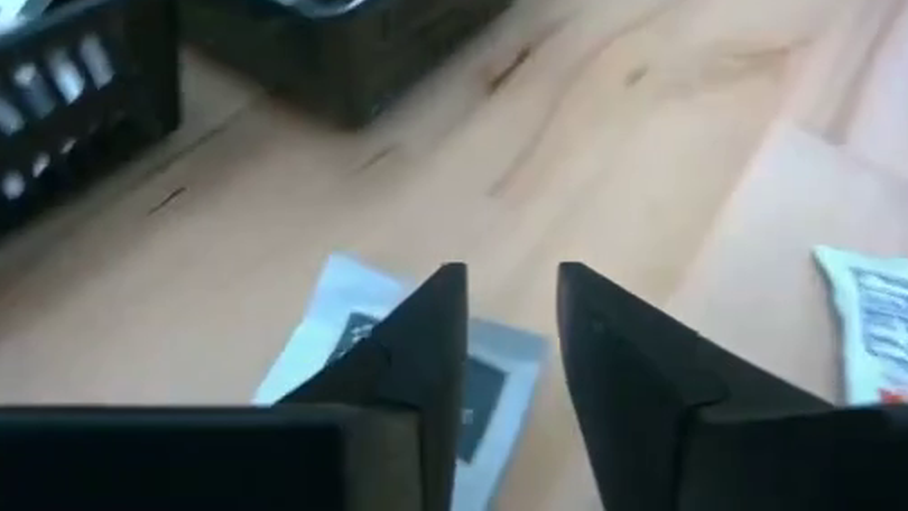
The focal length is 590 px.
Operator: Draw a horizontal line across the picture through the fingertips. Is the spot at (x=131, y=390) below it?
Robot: Yes.
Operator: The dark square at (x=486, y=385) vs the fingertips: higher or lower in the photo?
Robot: Lower.
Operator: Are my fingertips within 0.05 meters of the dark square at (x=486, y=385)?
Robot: Yes.
